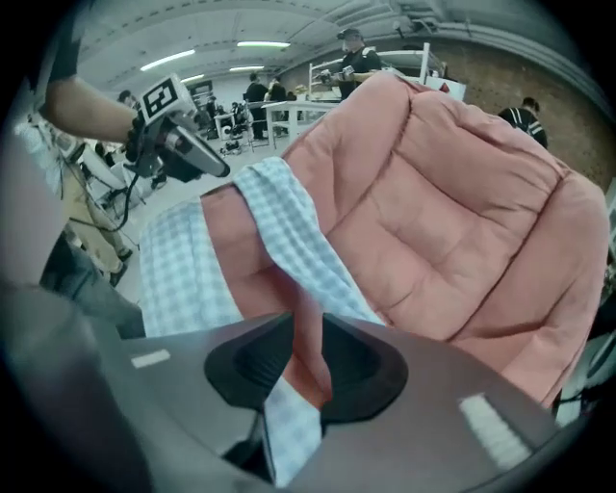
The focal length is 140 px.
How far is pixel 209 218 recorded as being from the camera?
0.200m

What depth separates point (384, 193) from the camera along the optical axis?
0.289 metres

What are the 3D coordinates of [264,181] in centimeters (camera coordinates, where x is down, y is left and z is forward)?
(-10.3, 8.0, 23.1)

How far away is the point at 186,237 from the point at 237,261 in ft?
0.303

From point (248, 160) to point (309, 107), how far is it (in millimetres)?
1435

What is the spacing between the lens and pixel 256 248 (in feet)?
0.785

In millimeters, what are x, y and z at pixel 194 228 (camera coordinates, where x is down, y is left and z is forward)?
(-19, 170, 178)

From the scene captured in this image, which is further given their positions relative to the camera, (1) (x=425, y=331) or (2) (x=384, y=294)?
(2) (x=384, y=294)

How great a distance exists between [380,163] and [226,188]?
315mm

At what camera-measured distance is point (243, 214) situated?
225mm

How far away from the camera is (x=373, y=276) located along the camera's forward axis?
0.291 meters

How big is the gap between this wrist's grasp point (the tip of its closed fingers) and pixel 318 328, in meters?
0.207

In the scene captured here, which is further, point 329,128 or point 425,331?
point 329,128

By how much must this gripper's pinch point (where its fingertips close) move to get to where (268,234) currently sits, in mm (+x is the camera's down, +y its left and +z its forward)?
(-65, 61, 116)

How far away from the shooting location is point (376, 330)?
2.78 inches

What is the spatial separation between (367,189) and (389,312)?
26.9cm

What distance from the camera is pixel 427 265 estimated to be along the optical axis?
24.0 centimetres

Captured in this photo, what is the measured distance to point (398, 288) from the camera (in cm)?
25.9

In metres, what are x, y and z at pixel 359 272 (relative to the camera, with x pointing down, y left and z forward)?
(0.069, -0.106, 0.307)

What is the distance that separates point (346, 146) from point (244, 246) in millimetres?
270

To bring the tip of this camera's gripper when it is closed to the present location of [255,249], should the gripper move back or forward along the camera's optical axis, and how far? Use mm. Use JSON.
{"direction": "forward", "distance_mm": 134}

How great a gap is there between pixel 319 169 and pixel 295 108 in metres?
1.100

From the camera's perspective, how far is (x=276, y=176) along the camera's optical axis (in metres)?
0.231

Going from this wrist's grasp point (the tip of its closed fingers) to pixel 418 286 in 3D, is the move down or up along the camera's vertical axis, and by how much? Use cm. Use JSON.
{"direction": "down", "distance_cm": 3.4}
